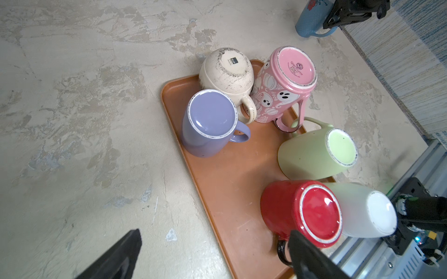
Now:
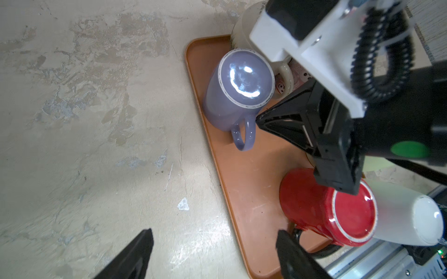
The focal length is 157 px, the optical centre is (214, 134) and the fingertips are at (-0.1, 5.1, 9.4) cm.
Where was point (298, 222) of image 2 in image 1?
[280, 234]
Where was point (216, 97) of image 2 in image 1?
[190, 132]
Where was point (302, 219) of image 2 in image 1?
[282, 230]
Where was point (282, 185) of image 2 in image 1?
[262, 200]
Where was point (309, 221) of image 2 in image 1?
[287, 231]
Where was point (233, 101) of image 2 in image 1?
[203, 134]
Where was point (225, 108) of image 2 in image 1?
[200, 139]
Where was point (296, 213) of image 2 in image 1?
[276, 225]
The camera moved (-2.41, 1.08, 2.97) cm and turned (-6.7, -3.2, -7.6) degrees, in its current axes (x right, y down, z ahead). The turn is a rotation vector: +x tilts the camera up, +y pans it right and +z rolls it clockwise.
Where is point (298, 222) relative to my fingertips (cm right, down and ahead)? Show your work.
Same point in image 1: (280, 234)
Lens distortion: small
Corrected for the turn = (280, 234) rotated by (6.7, 3.2, 7.6) degrees = (274, 220)
Disparity in x = 274 - 298 = -24 px
Pixels from centre = 274 - 214 = 60 px
Depth = (focal length * move right - pixels from centre * move ahead) / disparity = (157 * (-2.41) - 60 * 2.97) / (-24) = (-378.37 - 178.2) / (-24) = -556.57 / (-24) = 23.2 cm
Right of the camera ~ 12.4 cm
Down from the camera ~ 12.3 cm
From the fingertips = (right, down, depth) - fingertips = (12.4, 12.3, 23.2) - (-0.1, 5.1, 9.4) = (12.5, 7.2, 13.8) cm
Between the fingers? no
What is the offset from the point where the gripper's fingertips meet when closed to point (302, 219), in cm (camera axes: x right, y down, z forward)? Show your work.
Same point in image 1: (282, 230)
Lens distortion: small
Corrected for the turn = (282, 230) rotated by (6.7, 3.2, 7.6) degrees = (276, 216)
Disparity in x = 276 - 302 = -26 px
Pixels from centre = 276 - 214 = 62 px
Depth = (focal length * move right - pixels from centre * move ahead) / disparity = (157 * (-2.41) - 62 * 2.97) / (-26) = (-378.37 - 184.14) / (-26) = -562.51 / (-26) = 21.6 cm
Right of the camera ~ 12.2 cm
Down from the camera ~ 11.0 cm
From the fingertips = (right, down, depth) - fingertips = (12.2, 11.0, 21.6) - (-0.1, 5.1, 9.4) = (12.3, 5.9, 12.2) cm
Between the fingers? no
